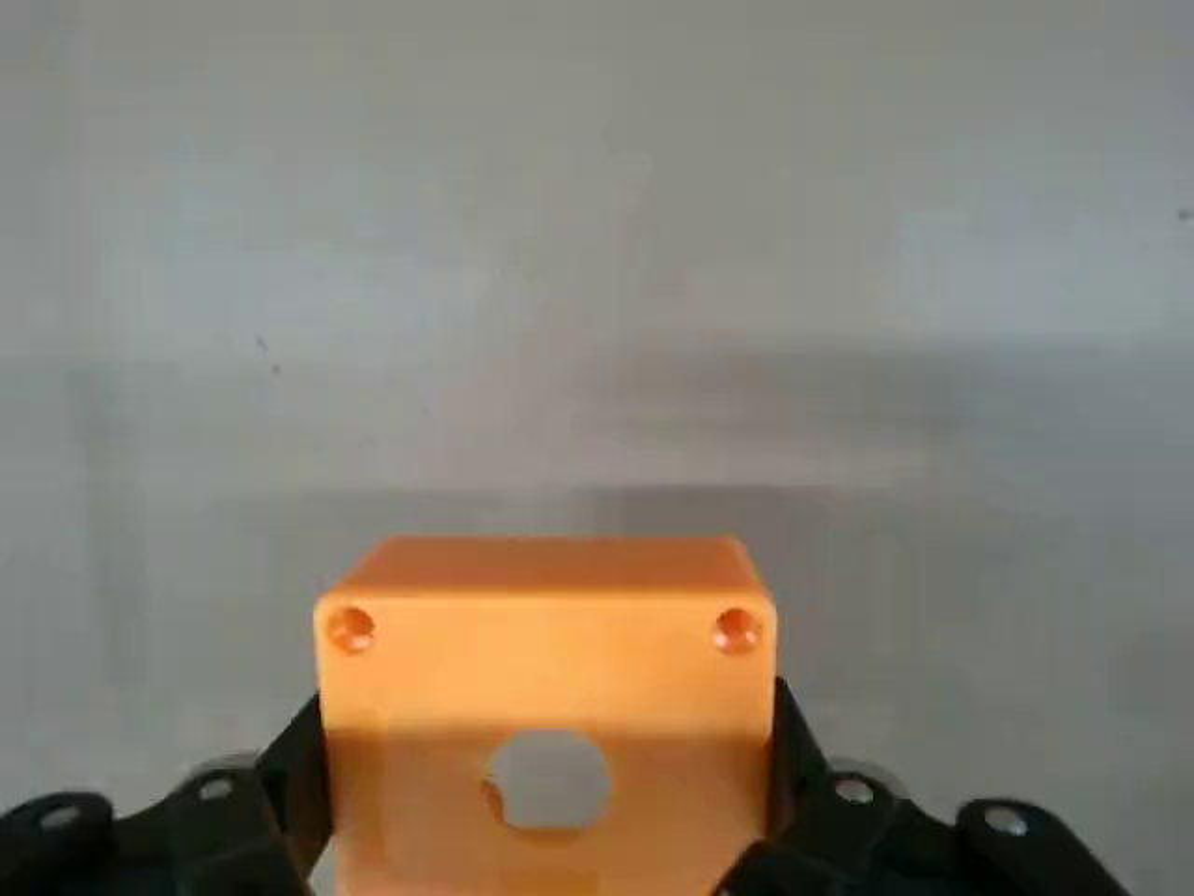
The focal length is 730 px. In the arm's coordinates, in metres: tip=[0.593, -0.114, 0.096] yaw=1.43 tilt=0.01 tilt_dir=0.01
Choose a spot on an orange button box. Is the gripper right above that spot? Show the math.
Orange button box: pixel (430, 661)
Where the gripper would land: (581, 565)
Gap right in the picture ≈ -0.019 m
Gap up in the picture ≈ 0.023 m (as if seen from straight overhead; perspective puts the point's pixel below the landing spot)
Picture right, in the arm's axes = (cos(yaw), sin(yaw)) = (cos(1.43), sin(1.43)) = (0.140, 0.990)
Picture up, in the arm's axes = (-sin(yaw), cos(yaw)) = (-0.990, 0.140)
Move = gap right × picture right + gap up × picture up = -0.019 × (0.140, 0.990) + 0.023 × (-0.990, 0.140) = (-0.025, -0.016) m
New position = tip + move = (0.593, -0.114) + (-0.025, -0.016) = (0.568, -0.130) m
Distance to move = √((-0.025)² + (-0.016)²) = 0.030 m
Lined up (within 0.02 m)? 0.030 ≥ 0.02, so no
